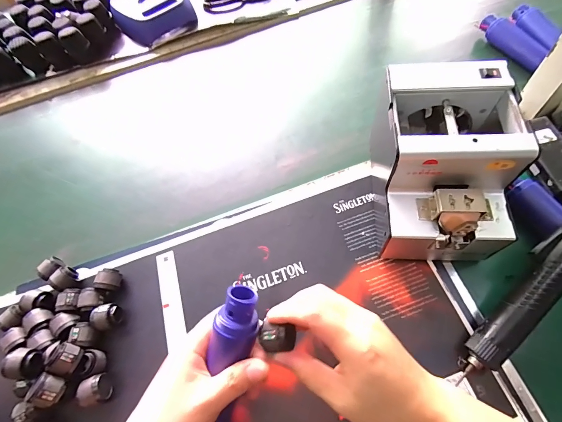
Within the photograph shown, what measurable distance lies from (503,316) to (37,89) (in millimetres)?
880

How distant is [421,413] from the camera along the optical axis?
0.229 m

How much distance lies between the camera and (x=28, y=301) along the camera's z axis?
0.394m

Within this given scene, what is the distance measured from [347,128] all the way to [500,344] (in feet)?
1.133

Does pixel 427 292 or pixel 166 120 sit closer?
pixel 427 292

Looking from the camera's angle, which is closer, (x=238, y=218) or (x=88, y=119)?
(x=238, y=218)

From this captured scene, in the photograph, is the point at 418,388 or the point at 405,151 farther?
the point at 405,151

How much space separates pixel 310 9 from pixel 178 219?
0.539m

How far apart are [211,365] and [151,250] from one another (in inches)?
8.50

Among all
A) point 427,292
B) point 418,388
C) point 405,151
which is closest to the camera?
point 418,388

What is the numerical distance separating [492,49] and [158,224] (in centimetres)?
65.1

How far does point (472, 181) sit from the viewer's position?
0.315 metres

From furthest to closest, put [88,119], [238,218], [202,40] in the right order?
[202,40] → [88,119] → [238,218]

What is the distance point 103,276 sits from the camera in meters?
0.396

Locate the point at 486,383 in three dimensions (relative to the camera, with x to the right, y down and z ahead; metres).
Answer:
(0.214, 0.179, 0.312)

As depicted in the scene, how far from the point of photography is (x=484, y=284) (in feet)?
1.189

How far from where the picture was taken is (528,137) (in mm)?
270

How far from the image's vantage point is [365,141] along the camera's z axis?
0.480 metres

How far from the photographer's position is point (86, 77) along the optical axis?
63.2 centimetres

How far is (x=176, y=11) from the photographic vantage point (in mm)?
649

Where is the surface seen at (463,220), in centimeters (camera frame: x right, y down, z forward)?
(18.5, 1.0, 30.2)

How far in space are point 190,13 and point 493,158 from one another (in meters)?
0.678

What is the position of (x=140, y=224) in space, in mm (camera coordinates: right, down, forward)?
(-215, 21, 472)
